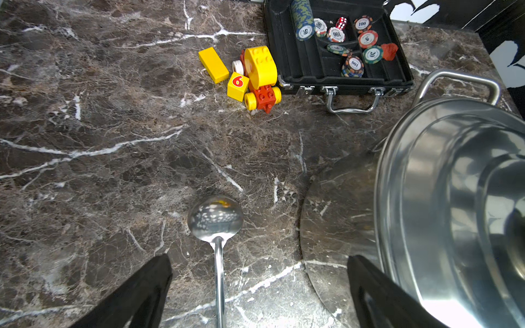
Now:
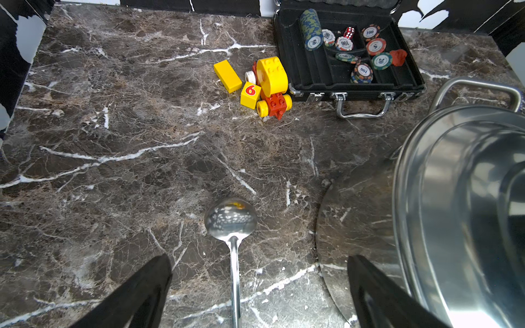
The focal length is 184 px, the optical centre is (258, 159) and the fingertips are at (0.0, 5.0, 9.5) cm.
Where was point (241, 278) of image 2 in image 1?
[226, 278]
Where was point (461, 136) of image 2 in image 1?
[444, 129]
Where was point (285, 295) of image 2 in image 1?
[271, 293]
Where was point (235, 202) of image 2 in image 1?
[221, 200]
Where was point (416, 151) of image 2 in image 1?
[400, 144]
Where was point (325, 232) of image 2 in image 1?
[304, 227]
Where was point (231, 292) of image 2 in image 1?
[216, 292]
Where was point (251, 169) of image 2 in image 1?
[237, 164]
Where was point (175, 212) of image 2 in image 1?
[157, 211]
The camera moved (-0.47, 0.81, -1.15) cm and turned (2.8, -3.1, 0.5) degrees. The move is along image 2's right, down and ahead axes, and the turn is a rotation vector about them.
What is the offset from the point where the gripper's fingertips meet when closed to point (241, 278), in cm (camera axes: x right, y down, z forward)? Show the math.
Same point in image 1: (226, 278)
Lens distortion: small
Without the rotation = (226, 278) rotated by (-2.8, 3.1, -0.5) degrees = (236, 290)
Disparity in y = 290 - 278 = 12 px
Pixels from centre = 290 - 159 = 131 px
Depth = (focal length * move down - pixels from centre * move ahead) / disparity = (184 * 0.81 - 131 * (-1.15)) / 12 = (149.04 - (-150.65)) / 12 = 299.69 / 12 = 25.0 cm
Right of the camera: about -2.3 cm
Down from the camera: about 15.3 cm
Offset = (right, down, depth) - fingertips = (-2.3, 15.3, 25.0) - (0.0, 5.0, 9.5) = (-2.3, 10.3, 15.5) cm
Between the fingers? no
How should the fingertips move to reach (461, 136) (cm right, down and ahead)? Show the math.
Same point in image 1: (444, 129)
Lens distortion: small
Without the rotation = (444, 129) rotated by (-2.8, 3.1, -0.5) degrees = (464, 135)
Disparity in x = 464 - 461 = 3 px, too small to triangulate
Estimated depth: about 16.6 cm
Right of the camera: about 18.4 cm
Down from the camera: about -1.9 cm
Offset = (right, down, depth) - fingertips = (18.4, -1.9, 16.6) - (0.0, 5.0, 9.5) = (18.4, -6.9, 7.1) cm
Between the fingers? no
